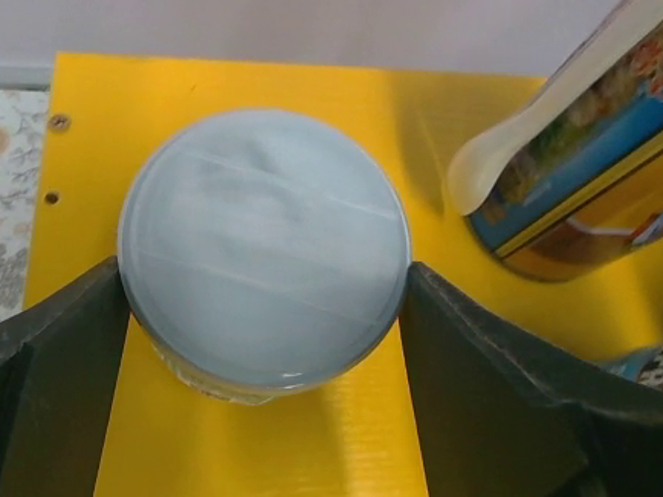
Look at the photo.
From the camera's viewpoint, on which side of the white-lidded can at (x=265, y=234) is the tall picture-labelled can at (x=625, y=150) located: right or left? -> Right
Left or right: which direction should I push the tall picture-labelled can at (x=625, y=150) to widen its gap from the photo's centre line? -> Right
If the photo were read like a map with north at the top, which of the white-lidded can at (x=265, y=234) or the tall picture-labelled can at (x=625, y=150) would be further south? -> The white-lidded can
